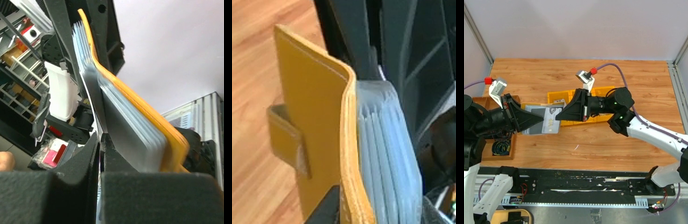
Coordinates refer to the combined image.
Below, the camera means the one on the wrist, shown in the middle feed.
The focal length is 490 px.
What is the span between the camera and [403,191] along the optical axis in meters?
0.105

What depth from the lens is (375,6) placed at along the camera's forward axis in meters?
0.198

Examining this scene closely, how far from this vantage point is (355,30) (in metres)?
0.194

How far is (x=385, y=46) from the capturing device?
191 millimetres

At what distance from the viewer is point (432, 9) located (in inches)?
8.60

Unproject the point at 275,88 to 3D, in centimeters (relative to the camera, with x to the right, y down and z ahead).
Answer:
(-9.3, -3.2, 69.8)

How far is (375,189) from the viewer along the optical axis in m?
0.105

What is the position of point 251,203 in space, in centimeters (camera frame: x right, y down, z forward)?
(-10.6, 10.7, 58.0)

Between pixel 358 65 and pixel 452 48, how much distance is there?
6.2cm

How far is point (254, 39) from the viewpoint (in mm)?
730

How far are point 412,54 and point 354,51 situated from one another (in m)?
0.029

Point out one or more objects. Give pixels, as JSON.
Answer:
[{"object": "holder", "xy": [321, 121]}]

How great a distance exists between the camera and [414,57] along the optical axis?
0.207 m
